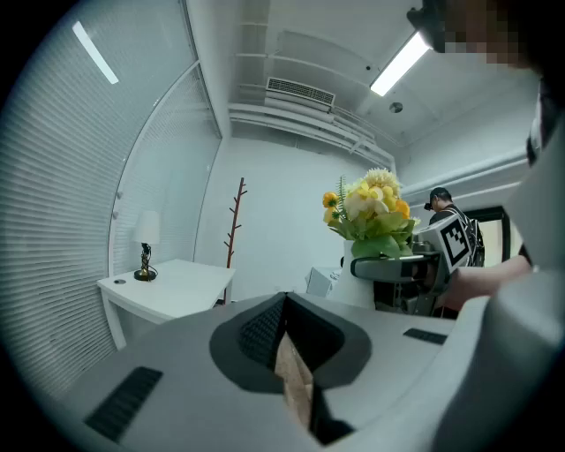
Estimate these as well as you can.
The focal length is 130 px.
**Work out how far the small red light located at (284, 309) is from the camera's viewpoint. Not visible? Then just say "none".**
none

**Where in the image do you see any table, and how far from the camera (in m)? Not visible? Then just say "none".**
(171, 287), 0.57 m

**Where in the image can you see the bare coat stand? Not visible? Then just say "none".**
(235, 217)

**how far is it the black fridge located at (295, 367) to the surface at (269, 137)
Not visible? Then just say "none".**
none

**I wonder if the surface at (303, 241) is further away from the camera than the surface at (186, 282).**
Yes.

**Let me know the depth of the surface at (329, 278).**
Approx. 1.51 m.

